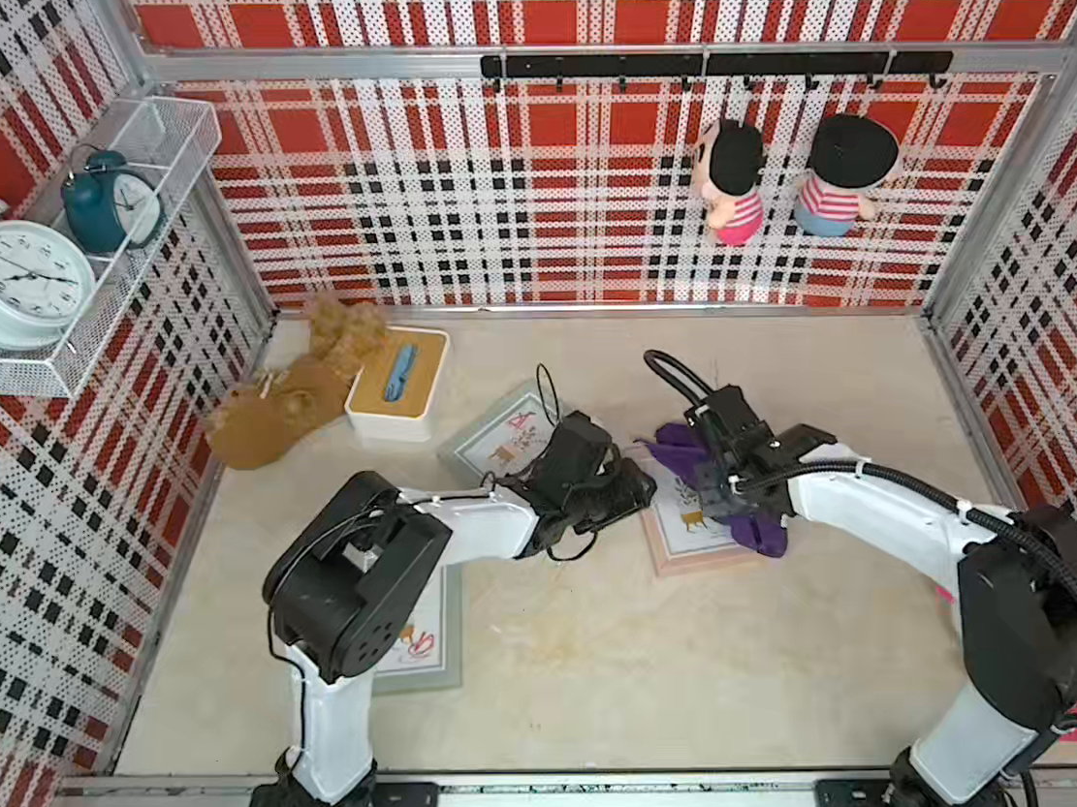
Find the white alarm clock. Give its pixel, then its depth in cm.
(20, 286), 64.5 cm
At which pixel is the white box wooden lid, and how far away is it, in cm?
(367, 412), 105.3 cm
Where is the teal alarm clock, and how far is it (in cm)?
(110, 207), 72.2 cm
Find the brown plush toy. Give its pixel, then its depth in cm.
(261, 418), 99.0 cm
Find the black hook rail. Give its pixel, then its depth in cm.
(871, 63), 90.1 cm
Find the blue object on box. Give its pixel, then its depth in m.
(407, 354), 1.125 m
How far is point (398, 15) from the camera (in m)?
0.887
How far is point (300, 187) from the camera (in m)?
1.089
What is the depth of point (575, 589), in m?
0.921
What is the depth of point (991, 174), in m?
1.067
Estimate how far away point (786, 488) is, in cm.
64.0
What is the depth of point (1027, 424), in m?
1.046
